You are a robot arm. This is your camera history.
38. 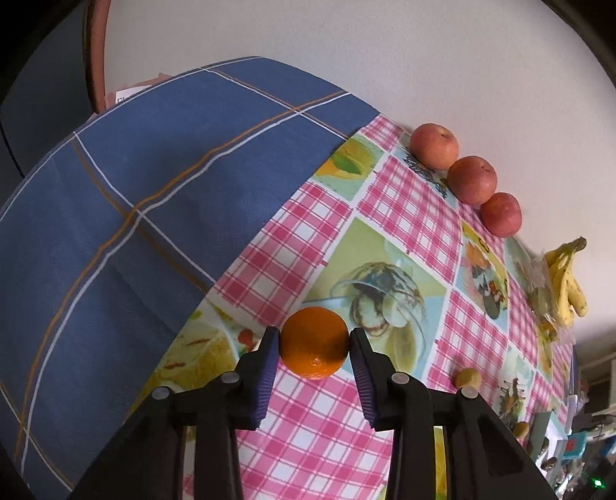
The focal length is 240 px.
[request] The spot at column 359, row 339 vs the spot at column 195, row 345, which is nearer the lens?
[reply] the spot at column 359, row 339
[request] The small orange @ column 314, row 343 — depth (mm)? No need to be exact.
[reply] 104 millimetres
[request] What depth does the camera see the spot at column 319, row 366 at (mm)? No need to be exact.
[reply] 104 millimetres
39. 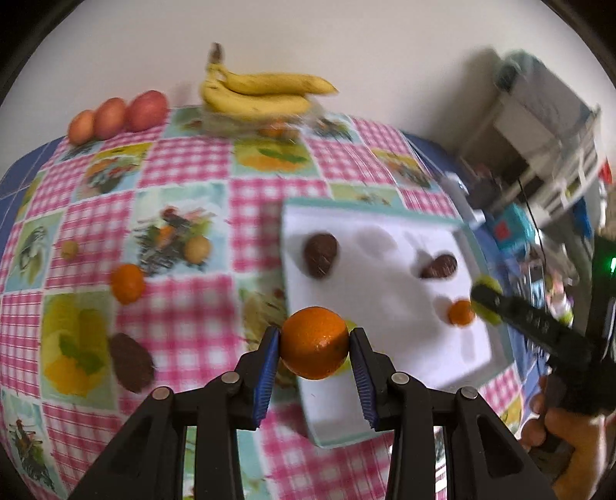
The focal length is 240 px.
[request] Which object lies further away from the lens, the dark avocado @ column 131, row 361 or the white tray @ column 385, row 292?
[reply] the white tray
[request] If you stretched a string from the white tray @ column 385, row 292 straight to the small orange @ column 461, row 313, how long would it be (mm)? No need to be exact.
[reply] 99 millimetres
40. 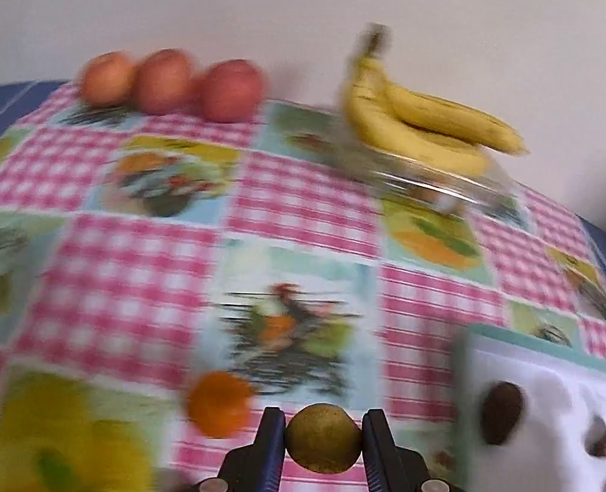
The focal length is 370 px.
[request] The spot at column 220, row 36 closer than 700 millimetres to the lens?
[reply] yes
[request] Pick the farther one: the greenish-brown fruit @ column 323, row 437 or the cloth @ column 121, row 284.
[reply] the cloth
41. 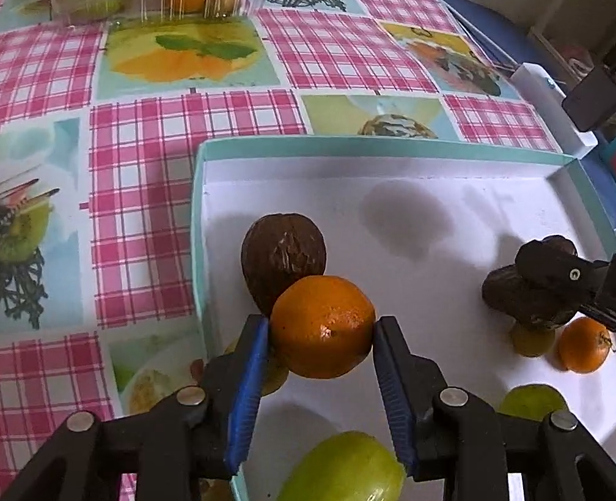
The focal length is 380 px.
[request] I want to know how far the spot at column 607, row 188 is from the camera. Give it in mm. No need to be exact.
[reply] 302 millimetres
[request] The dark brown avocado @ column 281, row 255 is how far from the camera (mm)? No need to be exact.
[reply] 141 millimetres
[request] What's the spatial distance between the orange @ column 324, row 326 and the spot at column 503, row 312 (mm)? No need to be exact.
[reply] 123 millimetres
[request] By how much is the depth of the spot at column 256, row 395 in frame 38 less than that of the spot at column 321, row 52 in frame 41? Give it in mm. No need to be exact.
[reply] 182 millimetres
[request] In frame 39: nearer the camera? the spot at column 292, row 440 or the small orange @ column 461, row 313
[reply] the spot at column 292, row 440
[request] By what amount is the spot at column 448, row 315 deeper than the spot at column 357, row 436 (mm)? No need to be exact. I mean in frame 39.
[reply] 99 millimetres
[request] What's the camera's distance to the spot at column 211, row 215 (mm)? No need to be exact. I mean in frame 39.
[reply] 234 millimetres
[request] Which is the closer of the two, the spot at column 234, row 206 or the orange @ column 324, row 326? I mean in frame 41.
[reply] the orange @ column 324, row 326
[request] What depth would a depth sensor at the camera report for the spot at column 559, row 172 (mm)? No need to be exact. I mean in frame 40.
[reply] 466 millimetres
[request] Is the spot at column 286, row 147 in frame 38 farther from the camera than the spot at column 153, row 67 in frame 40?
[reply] no
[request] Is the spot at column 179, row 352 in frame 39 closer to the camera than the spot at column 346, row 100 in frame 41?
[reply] yes
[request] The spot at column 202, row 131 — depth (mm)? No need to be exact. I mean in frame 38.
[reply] 185 millimetres
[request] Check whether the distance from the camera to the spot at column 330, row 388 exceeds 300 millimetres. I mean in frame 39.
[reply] no
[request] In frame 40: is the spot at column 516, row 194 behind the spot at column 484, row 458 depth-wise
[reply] yes
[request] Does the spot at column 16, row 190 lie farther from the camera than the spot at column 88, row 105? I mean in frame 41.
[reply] no
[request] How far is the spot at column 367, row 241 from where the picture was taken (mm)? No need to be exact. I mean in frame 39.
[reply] 270 millimetres
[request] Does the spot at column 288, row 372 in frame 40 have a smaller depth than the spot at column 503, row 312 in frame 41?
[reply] no
